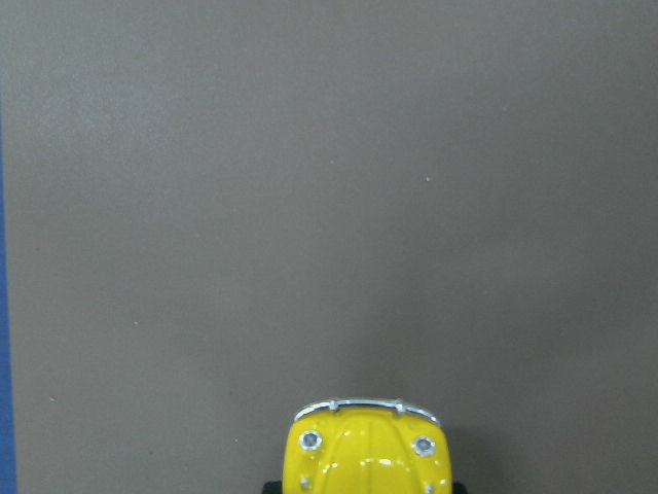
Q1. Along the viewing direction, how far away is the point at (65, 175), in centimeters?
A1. roughly 20.0 centimetres

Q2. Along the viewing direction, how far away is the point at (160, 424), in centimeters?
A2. roughly 19.1 centimetres

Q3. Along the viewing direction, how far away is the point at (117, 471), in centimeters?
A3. roughly 19.2 centimetres

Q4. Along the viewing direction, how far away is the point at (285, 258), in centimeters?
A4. roughly 19.1 centimetres

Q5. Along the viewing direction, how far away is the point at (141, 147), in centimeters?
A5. roughly 19.8 centimetres

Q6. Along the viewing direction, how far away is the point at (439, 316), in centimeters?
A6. roughly 18.5 centimetres

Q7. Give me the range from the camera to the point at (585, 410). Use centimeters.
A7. roughly 17.8 centimetres

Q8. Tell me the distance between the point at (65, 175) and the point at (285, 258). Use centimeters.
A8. roughly 10.0 centimetres

